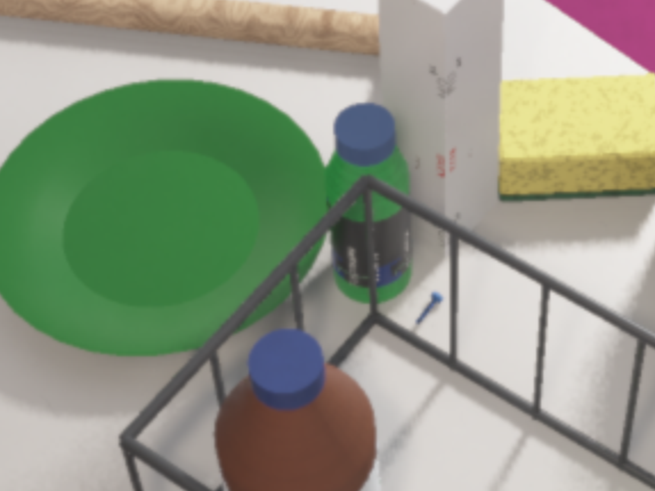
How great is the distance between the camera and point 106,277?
0.919 meters

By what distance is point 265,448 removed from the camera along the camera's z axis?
695 millimetres

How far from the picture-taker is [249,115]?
3.165 feet

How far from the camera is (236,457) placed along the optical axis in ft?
2.317

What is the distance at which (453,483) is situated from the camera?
838mm

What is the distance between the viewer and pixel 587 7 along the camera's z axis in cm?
200.3

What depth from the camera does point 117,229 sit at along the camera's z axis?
937mm

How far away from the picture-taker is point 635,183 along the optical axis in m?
0.925
